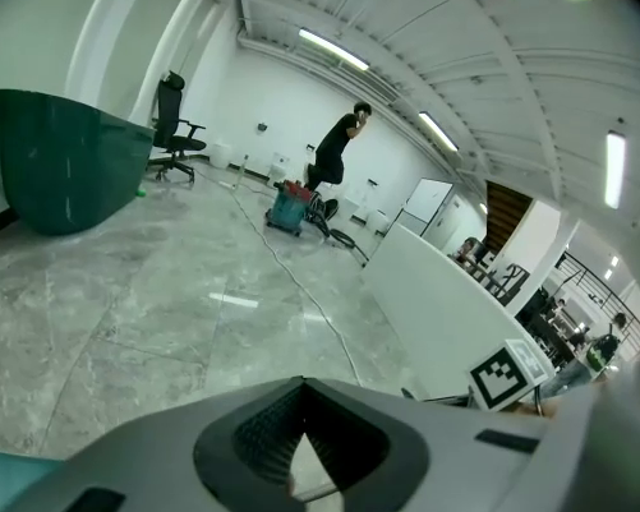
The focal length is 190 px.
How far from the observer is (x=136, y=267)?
2.112 ft

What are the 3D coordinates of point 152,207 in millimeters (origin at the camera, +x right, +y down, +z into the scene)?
(-1216, -402, 1130)

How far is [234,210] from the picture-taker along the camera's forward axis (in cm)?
179.0

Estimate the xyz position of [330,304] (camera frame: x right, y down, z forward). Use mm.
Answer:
(64, 293, 1143)

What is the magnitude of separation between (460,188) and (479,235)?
247.2 cm

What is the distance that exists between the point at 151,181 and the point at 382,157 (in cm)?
491.2

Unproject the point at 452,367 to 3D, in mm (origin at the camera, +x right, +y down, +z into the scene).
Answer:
(714, 556, 812)

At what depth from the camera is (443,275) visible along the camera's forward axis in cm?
107.1

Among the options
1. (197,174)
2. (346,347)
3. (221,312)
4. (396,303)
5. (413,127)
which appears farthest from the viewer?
(413,127)

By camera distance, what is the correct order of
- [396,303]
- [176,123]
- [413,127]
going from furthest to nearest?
[413,127], [176,123], [396,303]

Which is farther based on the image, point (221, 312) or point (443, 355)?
point (443, 355)

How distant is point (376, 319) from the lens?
1.24 m

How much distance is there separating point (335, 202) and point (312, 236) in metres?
0.93

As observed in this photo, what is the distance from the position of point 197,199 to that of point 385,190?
4.79 meters

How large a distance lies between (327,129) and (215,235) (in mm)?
4159

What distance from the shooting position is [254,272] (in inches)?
41.35

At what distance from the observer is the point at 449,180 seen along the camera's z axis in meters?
5.39

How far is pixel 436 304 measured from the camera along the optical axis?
105.2 cm

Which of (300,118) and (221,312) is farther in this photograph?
(300,118)

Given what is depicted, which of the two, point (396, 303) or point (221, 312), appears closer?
point (221, 312)

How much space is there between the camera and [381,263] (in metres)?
1.62

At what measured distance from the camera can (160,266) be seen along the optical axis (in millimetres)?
728

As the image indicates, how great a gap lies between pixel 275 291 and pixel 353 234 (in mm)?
2771
